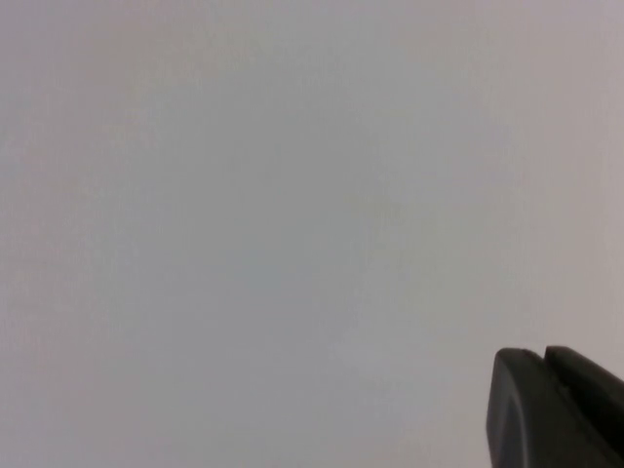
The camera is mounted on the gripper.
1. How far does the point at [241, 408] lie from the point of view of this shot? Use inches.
16.6
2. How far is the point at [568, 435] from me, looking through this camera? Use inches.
3.1
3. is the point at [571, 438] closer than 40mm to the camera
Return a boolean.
false
